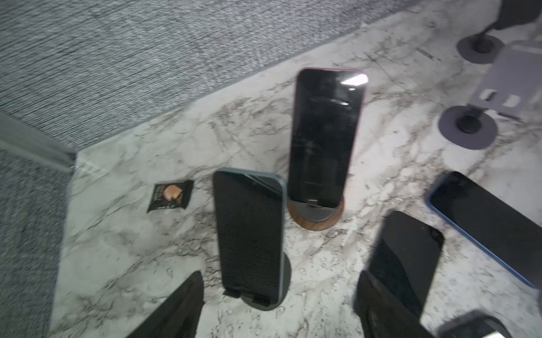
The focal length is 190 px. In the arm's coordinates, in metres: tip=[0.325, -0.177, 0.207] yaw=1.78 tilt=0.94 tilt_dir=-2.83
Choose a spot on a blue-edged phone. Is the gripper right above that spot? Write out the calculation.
Blue-edged phone: pixel (249, 193)
Spot straight below the gripper: (296, 275)
Error right in the image ≈ -0.032 m
Error up in the image ≈ 0.063 m
Image right, in the arm's axes = (cos(yaw), sin(yaw)) = (cos(1.78), sin(1.78)) = (-0.208, 0.978)
Image up, in the arm's axes = (-sin(yaw), cos(yaw)) = (-0.978, -0.208)
Move = error right × image right + error up × image up = -0.032 × (-0.208, 0.978) + 0.063 × (-0.978, -0.208) = (-0.055, -0.044) m
New position = tip + move = (0.325, -0.177) + (-0.055, -0.044) = (0.270, -0.221) m
Distance to move = √((-0.055)² + (-0.044)²) = 0.070 m
Lined up (within 0.02 m)? 0.070 ≥ 0.02, so no
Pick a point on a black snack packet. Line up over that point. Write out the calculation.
Black snack packet: pixel (170, 194)
Spot straight below the gripper: (296, 275)
Error right in the image ≈ -0.215 m
Error up in the image ≈ 0.119 m
Image right, in the arm's axes = (cos(yaw), sin(yaw)) = (cos(1.78), sin(1.78)) = (-0.208, 0.978)
Image up, in the arm's axes = (-sin(yaw), cos(yaw)) = (-0.978, -0.208)
Move = error right × image right + error up × image up = -0.215 × (-0.208, 0.978) + 0.119 × (-0.978, -0.208) = (-0.072, -0.235) m
New position = tip + move = (0.325, -0.177) + (-0.072, -0.235) = (0.253, -0.412) m
Distance to move = √((-0.072)² + (-0.235)²) = 0.246 m
Lined up already (within 0.02 m)? 0.246 ≥ 0.02, so no
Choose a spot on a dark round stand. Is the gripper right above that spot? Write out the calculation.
Dark round stand: pixel (467, 127)
Spot straight below the gripper: (296, 275)
Error right in the image ≈ 0.291 m
Error up in the image ≈ 0.204 m
Image right, in the arm's axes = (cos(yaw), sin(yaw)) = (cos(1.78), sin(1.78)) = (-0.208, 0.978)
Image up, in the arm's axes = (-sin(yaw), cos(yaw)) = (-0.978, -0.208)
Move = error right × image right + error up × image up = 0.291 × (-0.208, 0.978) + 0.204 × (-0.978, -0.208) = (-0.260, 0.242) m
New position = tip + move = (0.325, -0.177) + (-0.260, 0.242) = (0.065, 0.065) m
Distance to move = √((-0.260)² + 0.242²) = 0.355 m
Lined up (within 0.02 m)? 0.355 ≥ 0.02, so no
